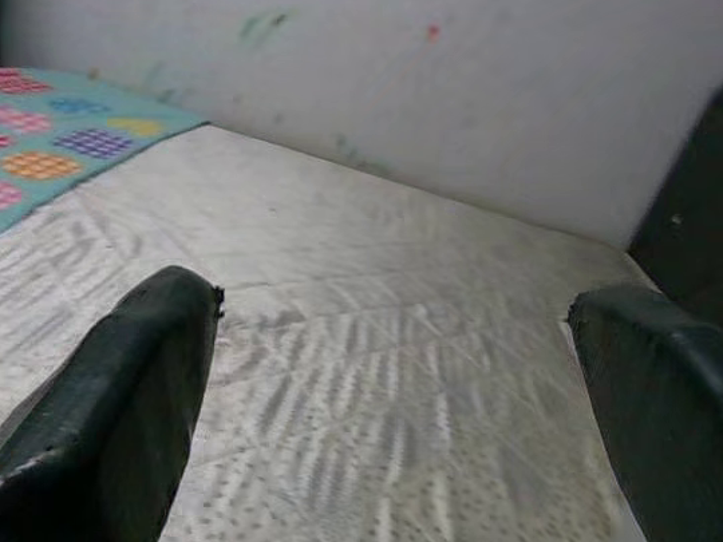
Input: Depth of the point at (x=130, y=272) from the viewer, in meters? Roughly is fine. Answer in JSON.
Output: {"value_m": 0.75}
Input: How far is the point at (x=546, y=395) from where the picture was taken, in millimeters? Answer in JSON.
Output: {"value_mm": 774}
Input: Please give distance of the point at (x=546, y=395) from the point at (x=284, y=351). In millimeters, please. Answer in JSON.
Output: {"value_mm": 377}
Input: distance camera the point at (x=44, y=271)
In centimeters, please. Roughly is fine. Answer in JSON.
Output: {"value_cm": 70}
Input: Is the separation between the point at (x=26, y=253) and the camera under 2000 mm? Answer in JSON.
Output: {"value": true}
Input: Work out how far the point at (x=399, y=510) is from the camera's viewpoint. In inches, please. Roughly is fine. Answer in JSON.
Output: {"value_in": 21}
